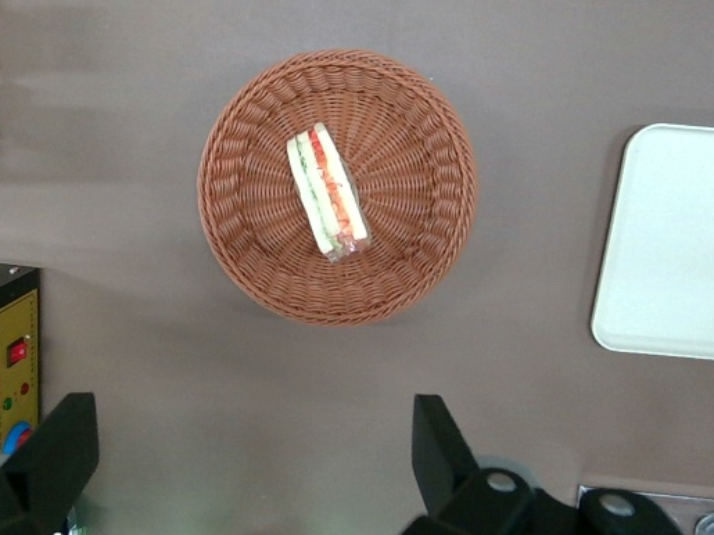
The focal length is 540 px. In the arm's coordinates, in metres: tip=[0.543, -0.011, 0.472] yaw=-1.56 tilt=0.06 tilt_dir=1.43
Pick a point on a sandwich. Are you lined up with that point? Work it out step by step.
Sandwich: pixel (329, 191)
Where the gripper would land: (310, 211)
Gap right in the image ≈ 0.021 m
Gap up in the image ≈ 0.032 m
Image right, in the arm's axes = (cos(yaw), sin(yaw)) = (cos(-1.56), sin(-1.56)) = (0.011, -1.000)
Image up, in the arm's axes = (-sin(yaw), cos(yaw)) = (1.000, 0.011)
Move = gap right * image right + gap up * image up = 0.021 * (0.011, -1.000) + 0.032 * (1.000, 0.011) = (0.032, -0.021) m
New position = tip + move = (0.543, -0.011) + (0.032, -0.021) = (0.575, -0.032) m
Distance to move = sqrt(0.032^2 + (-0.021)^2) = 0.038 m
Lined up (within 0.02 m)? 0.038 >= 0.02, so no
